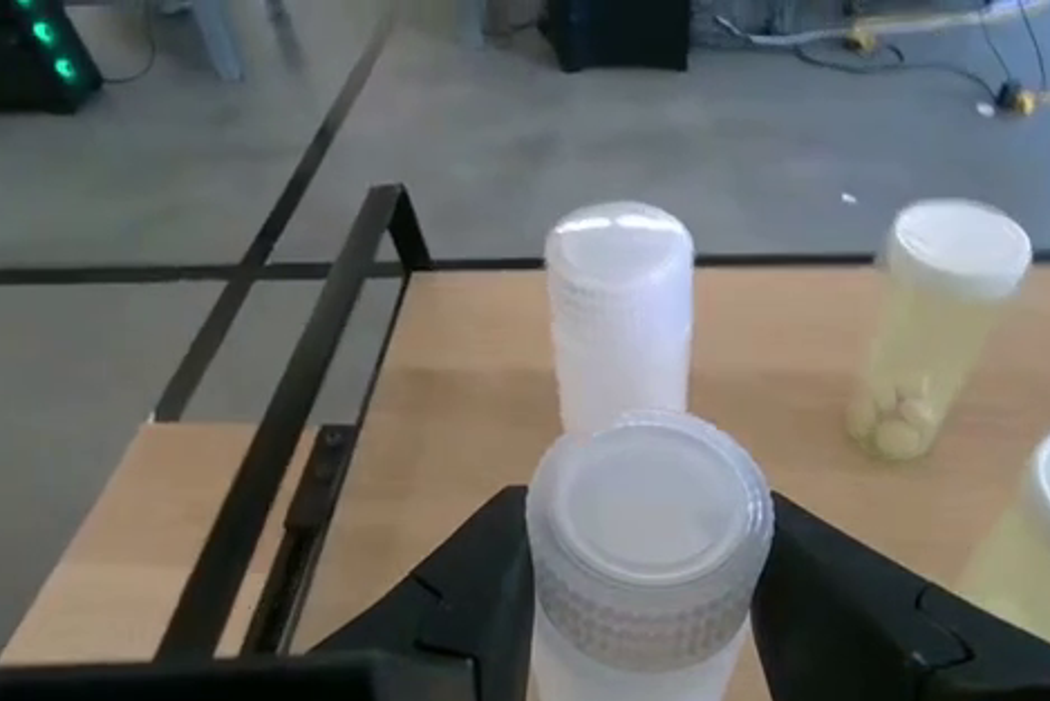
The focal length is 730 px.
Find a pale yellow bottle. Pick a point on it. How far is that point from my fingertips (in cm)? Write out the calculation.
Where the fingertips would meet: at (646, 537), depth ≈ 11.0 cm
Pale yellow bottle: at (959, 247), depth ≈ 14.9 cm
Ahead = object depth - fingertip depth = 14.9 - 11.0 = 3.9 cm
Right of the fingertips ≈ 6.9 cm
Down from the fingertips ≈ -5.3 cm
Total distance = √(ahead² + right² + down²) = √(3.9² + 6.9² + (-5.3)²) = 9.5 cm
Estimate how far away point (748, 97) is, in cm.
242.3
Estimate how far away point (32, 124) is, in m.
2.582
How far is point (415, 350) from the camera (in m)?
0.226
